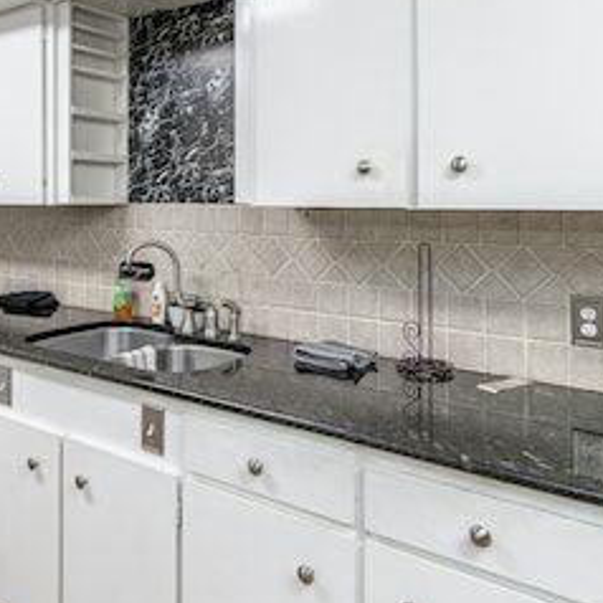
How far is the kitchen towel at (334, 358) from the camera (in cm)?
186.1
